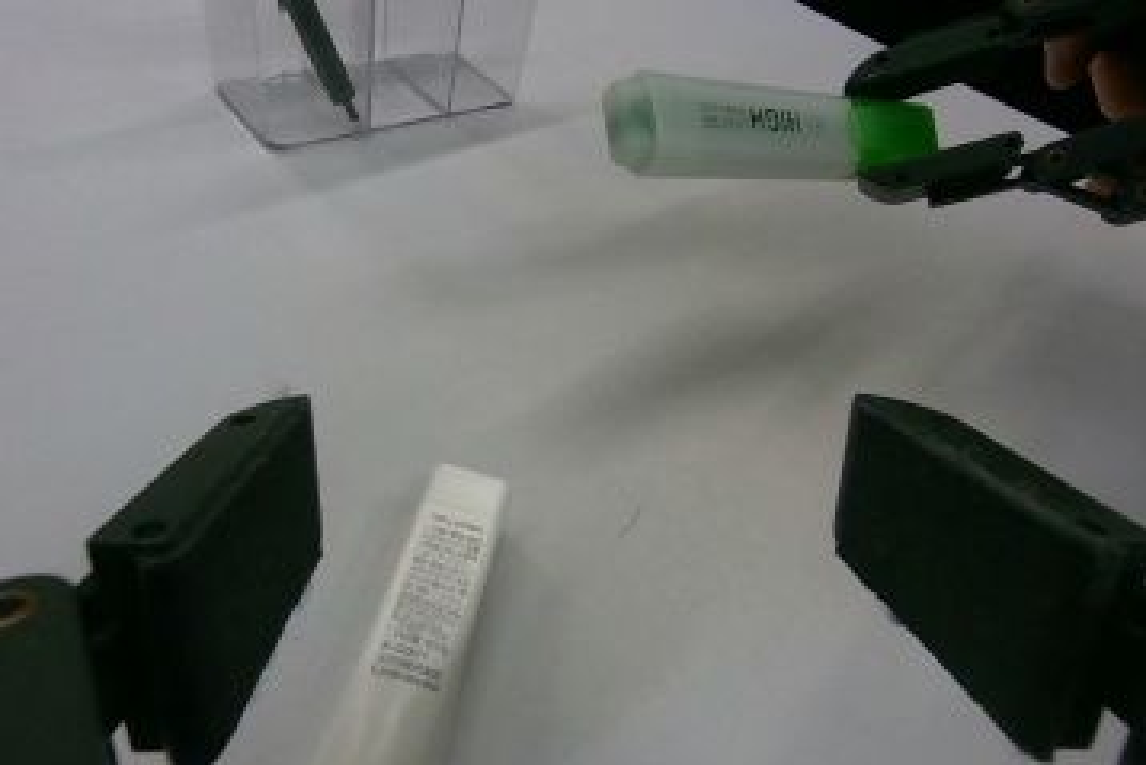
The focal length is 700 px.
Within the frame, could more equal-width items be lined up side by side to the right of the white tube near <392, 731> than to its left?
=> yes
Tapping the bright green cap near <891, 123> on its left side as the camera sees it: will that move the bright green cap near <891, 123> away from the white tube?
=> yes
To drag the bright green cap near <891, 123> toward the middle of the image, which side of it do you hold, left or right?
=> left
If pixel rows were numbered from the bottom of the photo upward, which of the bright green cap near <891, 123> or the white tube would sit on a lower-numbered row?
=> the white tube
